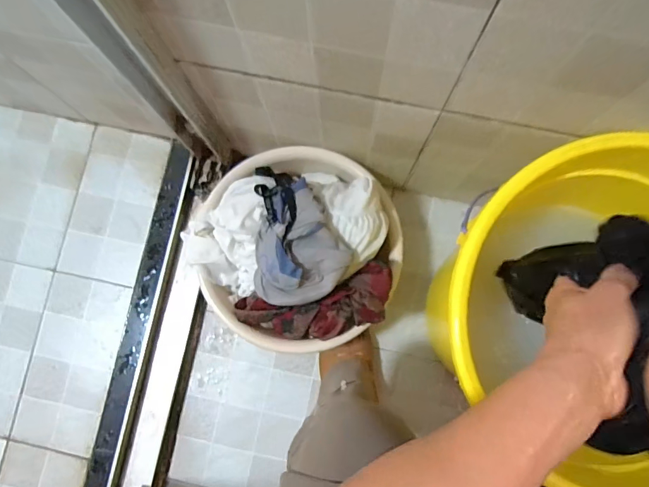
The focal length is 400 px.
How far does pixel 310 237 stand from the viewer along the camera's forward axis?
1.712 ft

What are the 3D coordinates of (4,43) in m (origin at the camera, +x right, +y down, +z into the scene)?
(-0.439, -0.272, 0.571)

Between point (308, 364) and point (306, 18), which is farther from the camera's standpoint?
point (308, 364)

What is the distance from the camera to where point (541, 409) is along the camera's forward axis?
23.3 cm

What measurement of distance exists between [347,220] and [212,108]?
0.852 ft

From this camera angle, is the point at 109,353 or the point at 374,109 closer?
the point at 374,109

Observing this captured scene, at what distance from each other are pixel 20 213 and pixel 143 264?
0.257 metres

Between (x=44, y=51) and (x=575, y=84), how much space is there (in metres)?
0.658

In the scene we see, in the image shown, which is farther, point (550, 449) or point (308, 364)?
point (308, 364)

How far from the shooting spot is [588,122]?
1.382 ft

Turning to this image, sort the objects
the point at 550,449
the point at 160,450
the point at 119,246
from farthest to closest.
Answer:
the point at 119,246 > the point at 160,450 > the point at 550,449

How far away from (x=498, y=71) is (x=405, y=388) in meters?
0.519

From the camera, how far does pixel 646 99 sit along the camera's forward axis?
1.230 feet

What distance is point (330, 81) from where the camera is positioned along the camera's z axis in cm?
45.9

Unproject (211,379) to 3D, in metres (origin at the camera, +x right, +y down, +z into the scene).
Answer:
(-0.206, 0.250, 0.708)

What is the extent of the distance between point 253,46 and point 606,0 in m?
0.313

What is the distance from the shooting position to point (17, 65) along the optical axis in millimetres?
629

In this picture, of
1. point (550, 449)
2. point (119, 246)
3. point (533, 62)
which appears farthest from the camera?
point (119, 246)

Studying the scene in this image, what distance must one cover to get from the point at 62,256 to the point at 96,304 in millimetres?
110

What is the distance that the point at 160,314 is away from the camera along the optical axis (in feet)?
2.256

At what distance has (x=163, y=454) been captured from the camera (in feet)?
2.173

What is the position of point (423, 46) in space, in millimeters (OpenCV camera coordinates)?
(89, -177, 375)

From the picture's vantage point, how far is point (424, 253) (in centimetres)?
73.5
